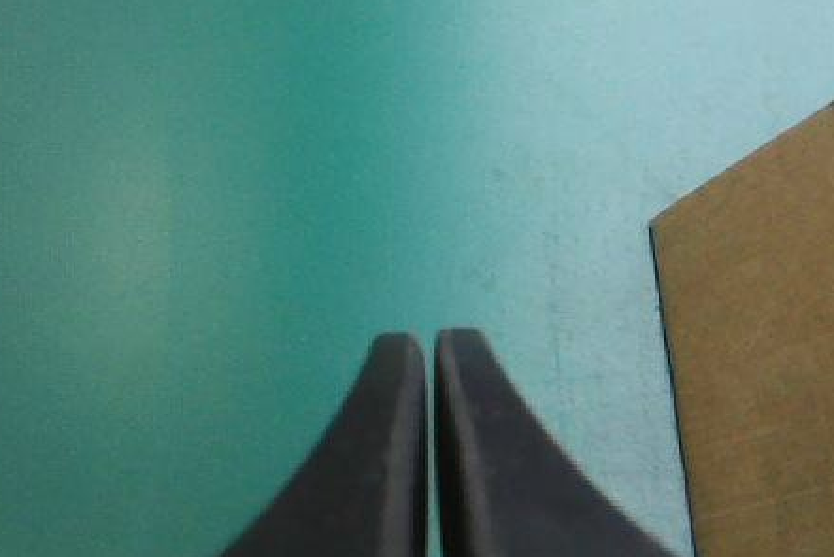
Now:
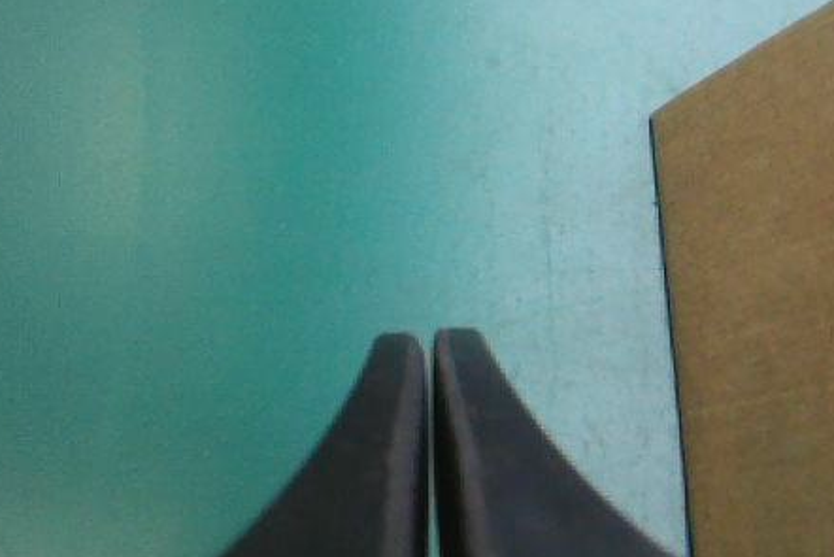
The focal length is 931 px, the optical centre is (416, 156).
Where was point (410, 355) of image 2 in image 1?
on the gripper
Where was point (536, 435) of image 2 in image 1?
on the gripper
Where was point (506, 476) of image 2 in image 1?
on the gripper
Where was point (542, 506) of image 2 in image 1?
on the gripper
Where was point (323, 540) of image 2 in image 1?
on the gripper
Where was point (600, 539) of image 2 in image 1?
on the gripper
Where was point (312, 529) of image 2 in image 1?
on the gripper
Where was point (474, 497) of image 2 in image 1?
on the gripper
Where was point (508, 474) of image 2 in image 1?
on the gripper
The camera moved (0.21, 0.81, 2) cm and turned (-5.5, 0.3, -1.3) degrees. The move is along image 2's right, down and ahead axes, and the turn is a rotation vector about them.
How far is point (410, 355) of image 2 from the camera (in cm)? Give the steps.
Match in image 1: it moves with the camera, so can't triangulate
Estimated depth: about 10.8 cm
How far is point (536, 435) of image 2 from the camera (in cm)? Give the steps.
Match in image 1: it moves with the camera, so can't triangulate
Estimated depth: about 8.9 cm
